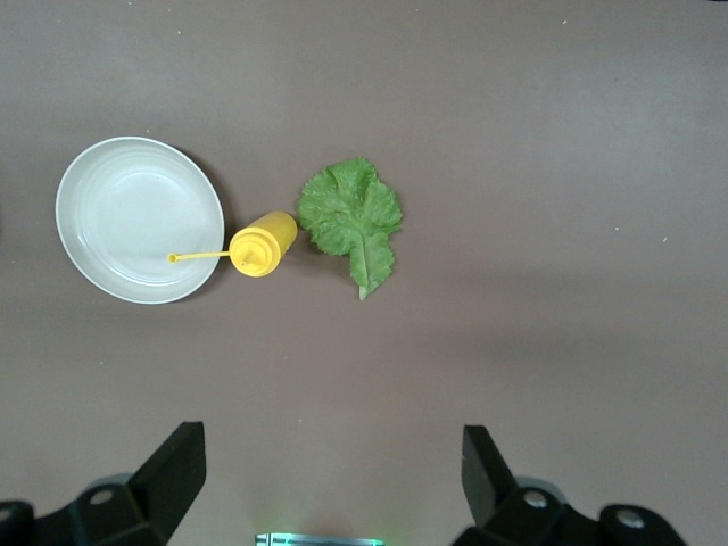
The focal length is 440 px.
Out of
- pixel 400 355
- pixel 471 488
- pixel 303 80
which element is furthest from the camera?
pixel 400 355

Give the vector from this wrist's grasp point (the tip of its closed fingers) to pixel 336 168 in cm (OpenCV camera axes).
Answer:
(-2.5, -18.4, 35.3)

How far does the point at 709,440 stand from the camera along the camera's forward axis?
0.631 metres

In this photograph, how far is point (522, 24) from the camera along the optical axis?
1.611 feet

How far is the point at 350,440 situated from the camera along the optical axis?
0.624 m

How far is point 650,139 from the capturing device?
1.719 ft

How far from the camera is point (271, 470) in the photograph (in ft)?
2.085

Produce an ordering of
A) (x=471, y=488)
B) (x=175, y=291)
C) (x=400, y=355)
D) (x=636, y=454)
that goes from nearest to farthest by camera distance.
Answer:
(x=471, y=488), (x=175, y=291), (x=400, y=355), (x=636, y=454)

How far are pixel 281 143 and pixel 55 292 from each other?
1.161ft

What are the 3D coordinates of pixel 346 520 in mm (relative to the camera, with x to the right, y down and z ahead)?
(-31, 371, 660)

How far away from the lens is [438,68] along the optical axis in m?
0.502

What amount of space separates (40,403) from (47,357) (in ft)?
0.237

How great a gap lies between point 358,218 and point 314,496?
0.418 m

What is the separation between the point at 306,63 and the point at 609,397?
0.591 m

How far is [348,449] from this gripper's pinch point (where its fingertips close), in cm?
50.2

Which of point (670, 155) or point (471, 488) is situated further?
point (670, 155)

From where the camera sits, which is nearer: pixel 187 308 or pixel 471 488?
pixel 471 488

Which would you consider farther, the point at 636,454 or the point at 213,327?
the point at 636,454

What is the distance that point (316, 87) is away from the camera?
505mm

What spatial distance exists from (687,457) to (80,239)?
2.890ft

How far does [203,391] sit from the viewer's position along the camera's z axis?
0.602 m

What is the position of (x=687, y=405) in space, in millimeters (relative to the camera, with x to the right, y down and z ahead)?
(453, 185, 616)

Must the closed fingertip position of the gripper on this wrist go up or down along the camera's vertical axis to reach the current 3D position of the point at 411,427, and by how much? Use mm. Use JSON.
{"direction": "down", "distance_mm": 155}

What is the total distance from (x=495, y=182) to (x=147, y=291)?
0.452 m

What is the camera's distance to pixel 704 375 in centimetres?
60.5

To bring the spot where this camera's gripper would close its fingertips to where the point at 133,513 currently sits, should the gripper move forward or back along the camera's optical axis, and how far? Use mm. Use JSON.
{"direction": "back", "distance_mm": 62}

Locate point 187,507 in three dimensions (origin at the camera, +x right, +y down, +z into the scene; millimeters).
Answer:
(-56, 73, 136)
